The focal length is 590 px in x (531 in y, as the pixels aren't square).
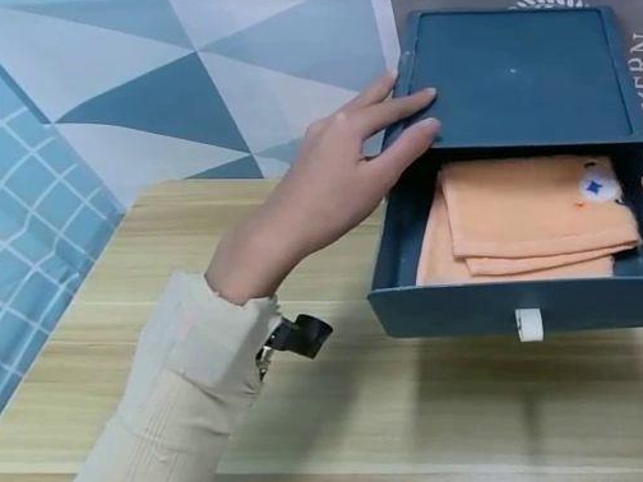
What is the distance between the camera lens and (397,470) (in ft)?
1.57

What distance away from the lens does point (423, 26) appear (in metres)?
0.50

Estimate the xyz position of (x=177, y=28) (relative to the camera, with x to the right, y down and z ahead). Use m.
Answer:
(-0.124, -0.212, 0.583)

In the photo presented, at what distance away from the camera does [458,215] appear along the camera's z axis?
0.42m

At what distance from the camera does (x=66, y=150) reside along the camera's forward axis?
72.8cm

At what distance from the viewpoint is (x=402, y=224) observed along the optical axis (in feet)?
1.45

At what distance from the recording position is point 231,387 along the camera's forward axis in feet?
1.22

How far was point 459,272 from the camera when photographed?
1.284ft

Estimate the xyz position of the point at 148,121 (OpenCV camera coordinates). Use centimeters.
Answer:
(-17.2, -14.0, 69.6)

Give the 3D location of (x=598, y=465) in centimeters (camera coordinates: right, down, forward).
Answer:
(20.8, 19.5, 43.0)

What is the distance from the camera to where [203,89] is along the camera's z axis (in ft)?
2.12

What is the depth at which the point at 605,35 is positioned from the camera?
442 mm
